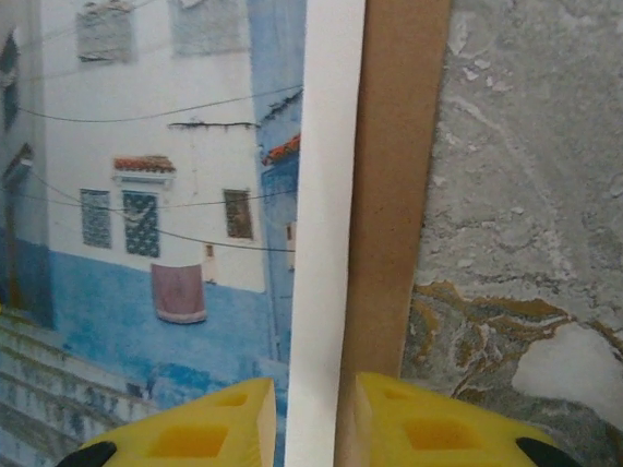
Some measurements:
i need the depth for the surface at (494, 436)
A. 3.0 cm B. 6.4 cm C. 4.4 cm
B
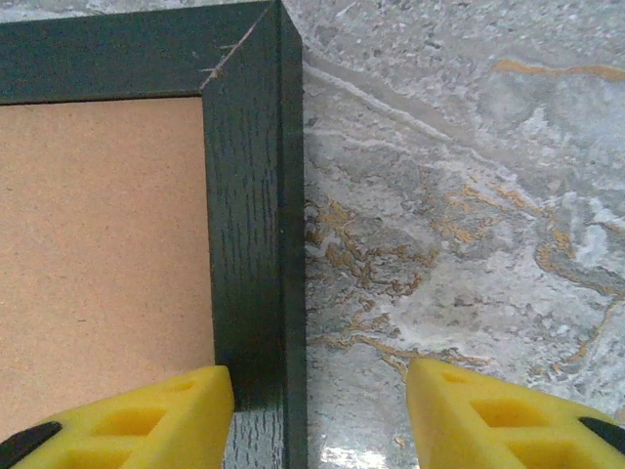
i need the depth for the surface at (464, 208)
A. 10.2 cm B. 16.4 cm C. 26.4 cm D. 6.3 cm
A
